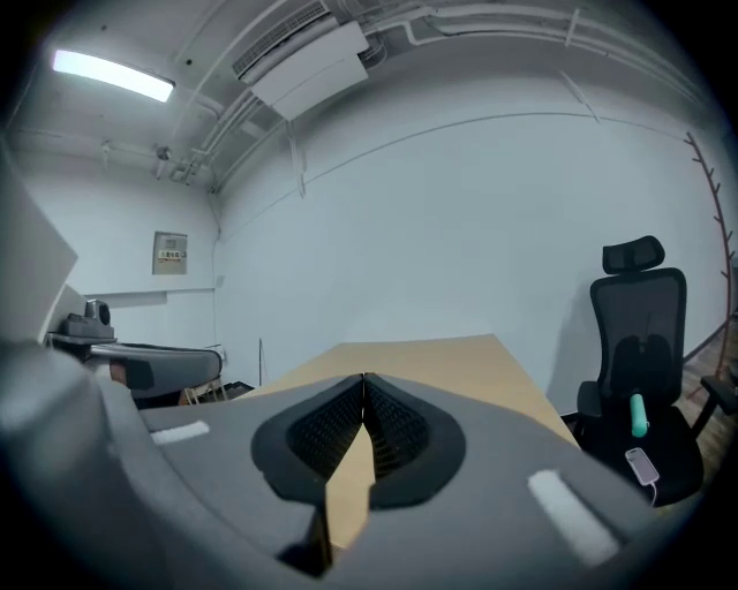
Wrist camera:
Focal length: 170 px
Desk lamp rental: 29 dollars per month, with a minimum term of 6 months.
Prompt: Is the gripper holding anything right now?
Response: No, nothing

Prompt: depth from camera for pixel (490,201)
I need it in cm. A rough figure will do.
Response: From the viewpoint of this photo, pixel (490,201) is 78 centimetres away.

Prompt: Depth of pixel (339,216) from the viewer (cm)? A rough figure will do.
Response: By my estimate, pixel (339,216) is 115 centimetres from the camera.

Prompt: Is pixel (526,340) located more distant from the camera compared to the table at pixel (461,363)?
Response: Yes.

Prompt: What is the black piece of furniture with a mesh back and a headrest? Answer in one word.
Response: Chair

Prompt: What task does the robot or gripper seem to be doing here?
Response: No clear task is visible, as the gripper is just hovering near a bare tabletop with its jaws empty.

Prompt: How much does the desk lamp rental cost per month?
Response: The desk lamp rental costs 29 dollars per month.

